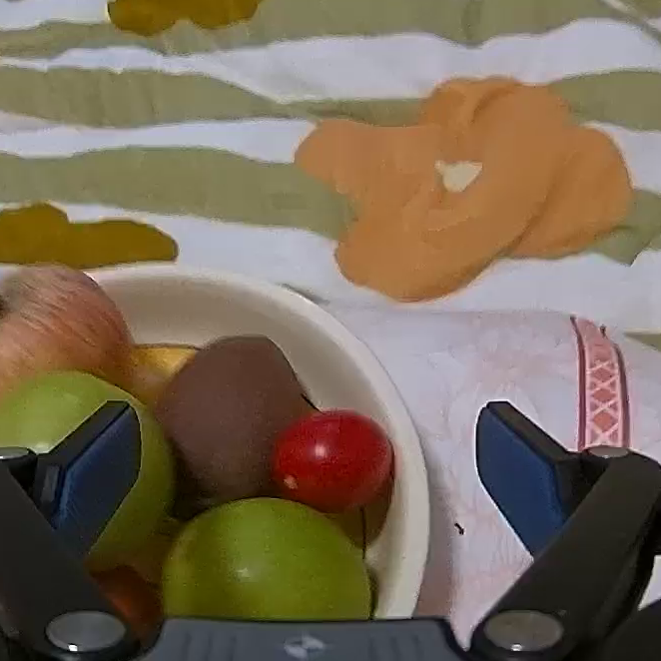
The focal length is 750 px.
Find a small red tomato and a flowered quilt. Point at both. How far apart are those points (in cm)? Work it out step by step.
Small red tomato: pixel (331, 460), depth ≈ 19.1 cm
Flowered quilt: pixel (570, 91), depth ≈ 61.9 cm
Difference across the image ≈ 29.8 cm
Depth difference = 61.9 − 19.1 = 42.8 cm
Total distance = √(difference across the image² + depth difference²) = √(29.8² + 42.8²) = 52.2 cm
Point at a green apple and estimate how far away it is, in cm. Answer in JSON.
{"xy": [254, 559], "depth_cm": 16.6}
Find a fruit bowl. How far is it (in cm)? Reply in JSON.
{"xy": [166, 303], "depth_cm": 27.2}
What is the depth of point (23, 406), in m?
0.18
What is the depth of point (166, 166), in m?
0.66
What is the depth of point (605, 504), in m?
0.08
